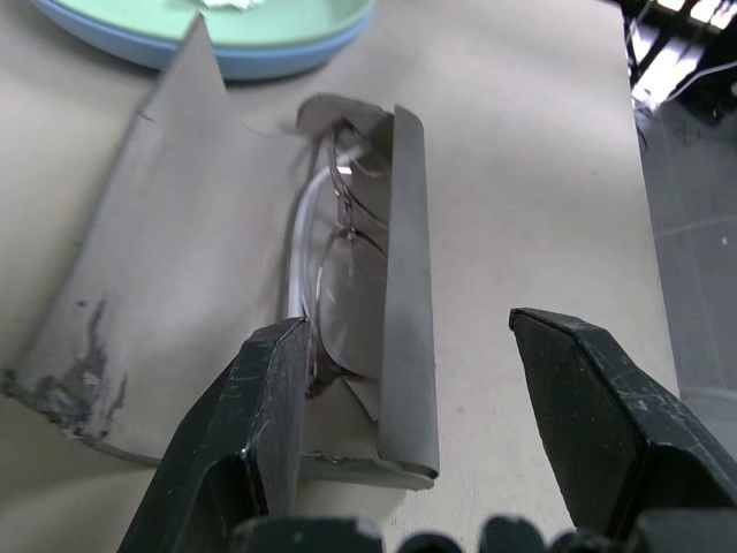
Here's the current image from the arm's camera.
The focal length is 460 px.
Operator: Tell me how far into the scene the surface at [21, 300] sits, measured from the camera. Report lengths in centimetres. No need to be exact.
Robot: ~14 cm
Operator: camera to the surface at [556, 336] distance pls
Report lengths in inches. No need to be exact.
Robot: ~3 in
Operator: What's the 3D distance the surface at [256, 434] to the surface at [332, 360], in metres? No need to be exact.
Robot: ~0.09 m
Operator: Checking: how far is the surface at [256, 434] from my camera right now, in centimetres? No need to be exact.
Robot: ~6 cm
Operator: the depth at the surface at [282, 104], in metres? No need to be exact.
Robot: ~0.22 m
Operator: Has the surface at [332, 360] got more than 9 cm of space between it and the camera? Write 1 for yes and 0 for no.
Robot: 1
